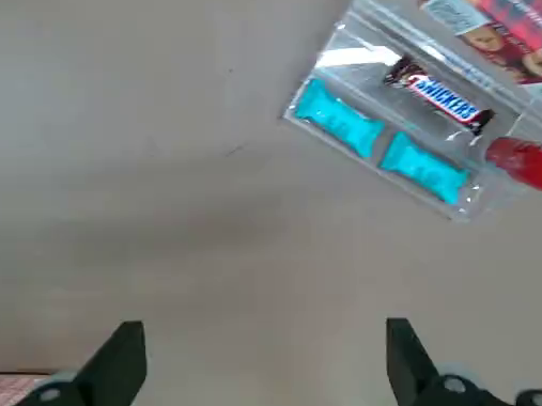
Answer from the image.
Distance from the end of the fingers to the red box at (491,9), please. 34.7 centimeters.
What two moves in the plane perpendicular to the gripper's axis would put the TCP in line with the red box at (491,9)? Right by 18.5 centimeters / up by 17.8 centimeters.
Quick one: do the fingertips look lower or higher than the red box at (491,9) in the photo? Lower.
